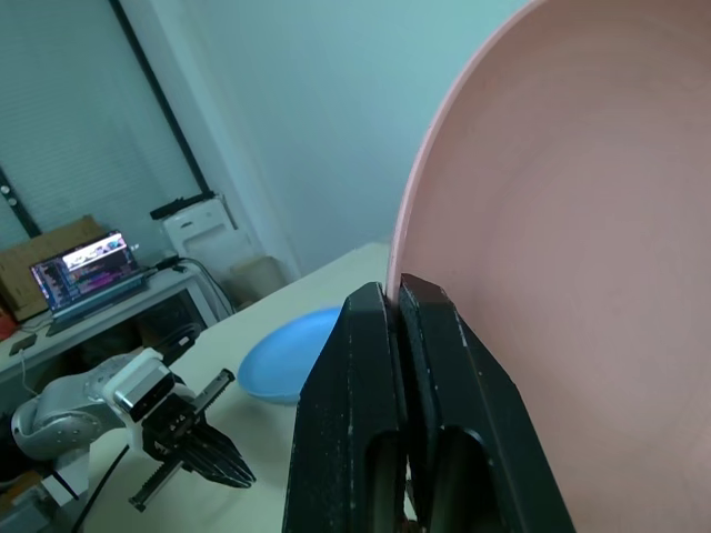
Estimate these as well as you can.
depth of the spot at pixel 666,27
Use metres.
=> 0.126 m.
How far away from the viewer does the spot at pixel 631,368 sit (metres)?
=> 0.136 m.
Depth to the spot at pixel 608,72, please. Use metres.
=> 0.125 m.
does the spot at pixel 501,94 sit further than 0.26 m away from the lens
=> No.
